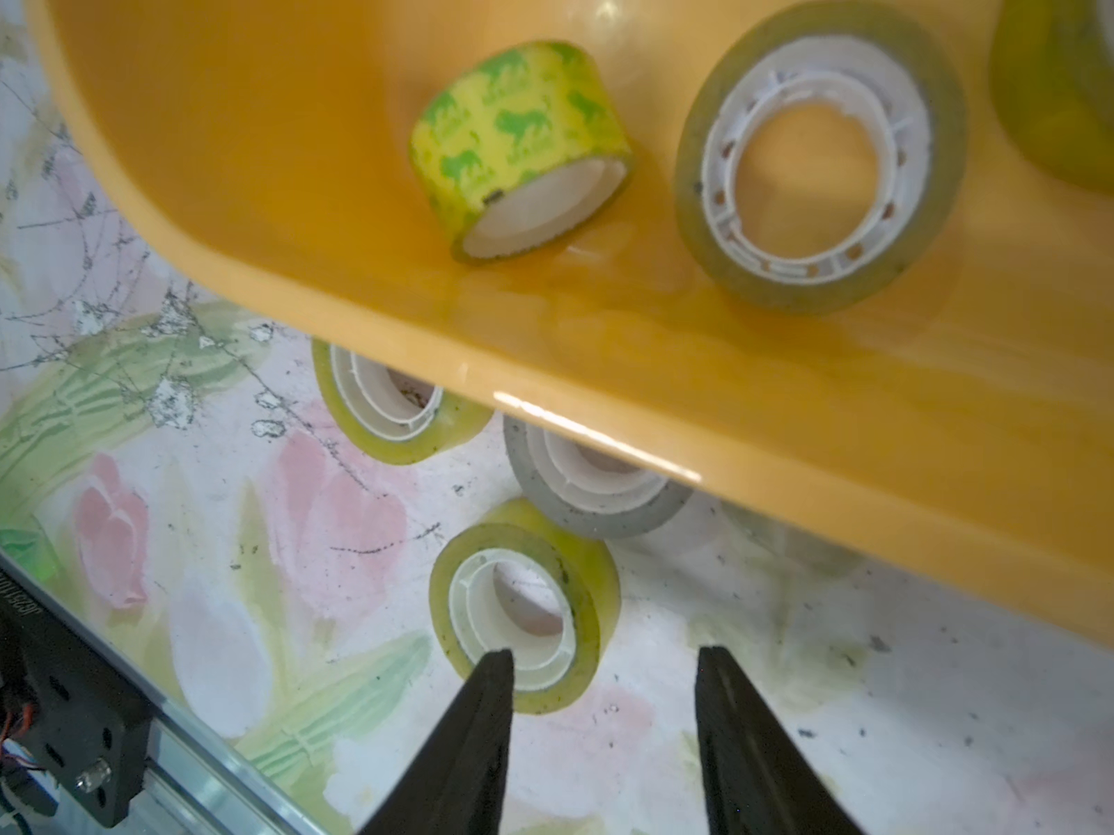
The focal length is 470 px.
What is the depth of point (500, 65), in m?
0.074
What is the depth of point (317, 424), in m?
0.152
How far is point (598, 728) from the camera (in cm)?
13.4
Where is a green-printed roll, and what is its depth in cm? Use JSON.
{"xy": [516, 145], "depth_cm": 7.5}
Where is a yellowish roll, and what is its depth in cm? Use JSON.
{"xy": [402, 404], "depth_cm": 12.7}
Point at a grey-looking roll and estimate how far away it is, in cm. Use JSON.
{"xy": [590, 491], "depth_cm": 10.3}
